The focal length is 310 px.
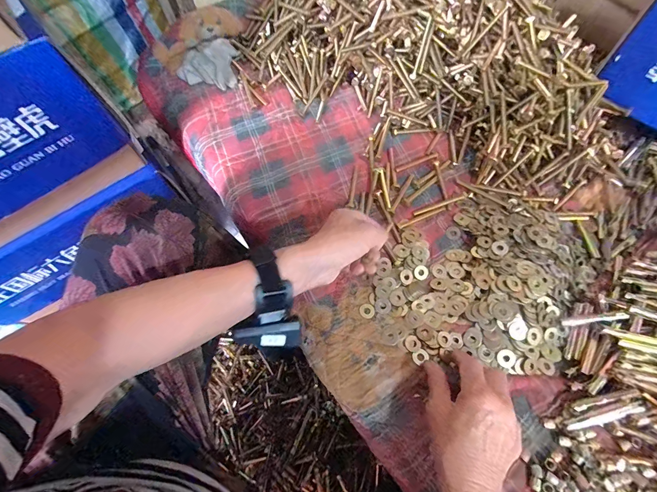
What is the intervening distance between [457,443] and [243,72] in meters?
0.631

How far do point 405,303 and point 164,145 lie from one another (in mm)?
995

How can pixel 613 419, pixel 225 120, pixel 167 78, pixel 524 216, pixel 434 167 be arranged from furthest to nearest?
pixel 167 78 > pixel 225 120 > pixel 434 167 > pixel 524 216 > pixel 613 419

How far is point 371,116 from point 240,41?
0.288 m

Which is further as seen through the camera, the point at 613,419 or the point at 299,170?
the point at 299,170

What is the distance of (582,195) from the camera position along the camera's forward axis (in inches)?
18.93

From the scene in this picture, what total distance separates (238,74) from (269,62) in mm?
60

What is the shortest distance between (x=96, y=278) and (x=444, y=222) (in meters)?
0.429

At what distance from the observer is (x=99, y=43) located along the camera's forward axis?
29.24 inches

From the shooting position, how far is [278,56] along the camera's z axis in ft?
1.839

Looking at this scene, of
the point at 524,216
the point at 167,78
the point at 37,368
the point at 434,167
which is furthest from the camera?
the point at 167,78

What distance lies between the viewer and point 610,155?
0.491 m

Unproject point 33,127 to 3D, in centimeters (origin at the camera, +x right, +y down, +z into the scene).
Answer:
(-37.0, -14.9, 39.4)

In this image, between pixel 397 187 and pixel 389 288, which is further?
pixel 397 187

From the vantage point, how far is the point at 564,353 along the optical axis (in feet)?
1.222

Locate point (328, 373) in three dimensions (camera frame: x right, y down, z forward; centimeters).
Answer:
(0.0, 15.5, 38.1)

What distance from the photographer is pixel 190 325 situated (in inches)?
10.76

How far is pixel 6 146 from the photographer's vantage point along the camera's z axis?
0.389 metres

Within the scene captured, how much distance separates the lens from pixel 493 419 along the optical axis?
276 millimetres

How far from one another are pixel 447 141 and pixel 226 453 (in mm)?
719

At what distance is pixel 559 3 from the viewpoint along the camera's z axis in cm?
66.4

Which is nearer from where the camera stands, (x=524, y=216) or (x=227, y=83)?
(x=524, y=216)

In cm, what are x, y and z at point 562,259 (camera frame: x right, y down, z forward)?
(30.3, 1.7, 40.8)
